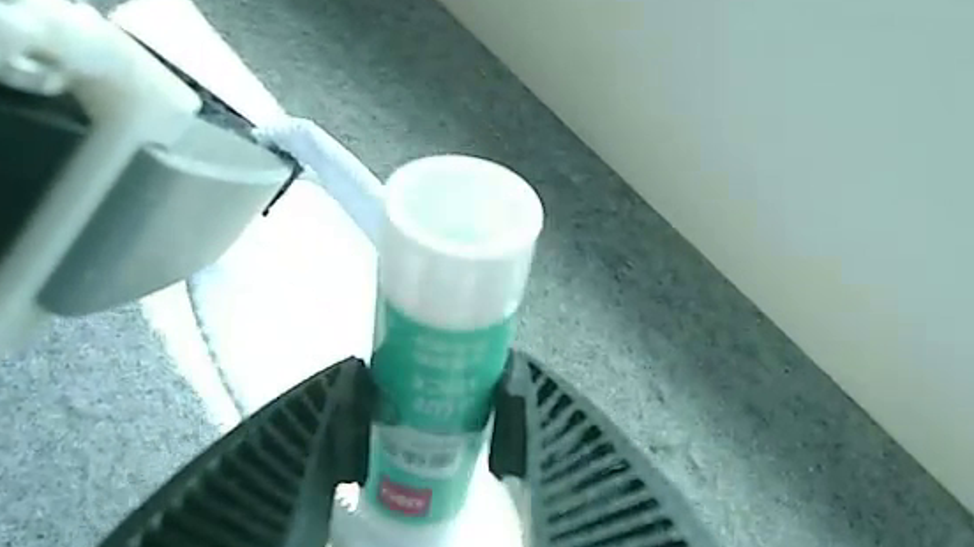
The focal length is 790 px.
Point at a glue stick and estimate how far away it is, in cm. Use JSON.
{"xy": [463, 217], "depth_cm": 11.5}
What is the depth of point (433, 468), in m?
0.13
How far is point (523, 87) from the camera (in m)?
0.56
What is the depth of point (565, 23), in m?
0.51
